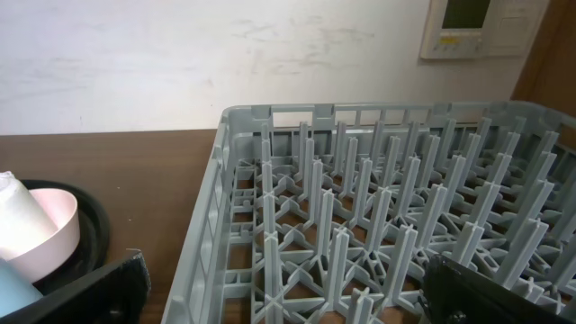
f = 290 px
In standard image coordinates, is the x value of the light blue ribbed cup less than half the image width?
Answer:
Yes.
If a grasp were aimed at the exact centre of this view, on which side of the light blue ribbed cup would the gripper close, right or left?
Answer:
Right.
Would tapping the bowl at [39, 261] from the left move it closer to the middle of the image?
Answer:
Yes.
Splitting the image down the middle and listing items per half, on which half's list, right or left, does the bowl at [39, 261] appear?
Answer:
Left.
